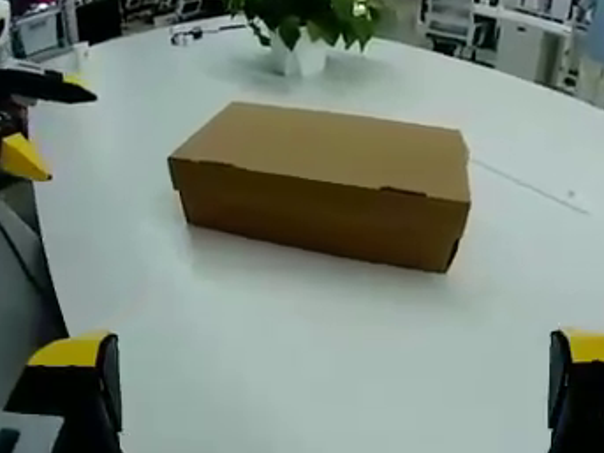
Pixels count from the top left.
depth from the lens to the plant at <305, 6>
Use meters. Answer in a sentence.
Measured from the camera, the plant at <305, 6> is 0.692 m away.

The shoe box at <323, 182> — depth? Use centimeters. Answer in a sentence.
The shoe box at <323, 182> is at a depth of 32.5 cm.

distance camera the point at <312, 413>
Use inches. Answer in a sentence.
Measured from the camera, the point at <312, 413> is 9.9 in away.

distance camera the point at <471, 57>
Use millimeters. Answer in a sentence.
The point at <471, 57> is at a depth of 2999 mm.

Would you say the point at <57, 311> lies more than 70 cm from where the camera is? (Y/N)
N

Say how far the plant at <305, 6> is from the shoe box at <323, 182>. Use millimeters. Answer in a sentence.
The vector from the plant at <305, 6> to the shoe box at <323, 182> has a length of 564 mm.

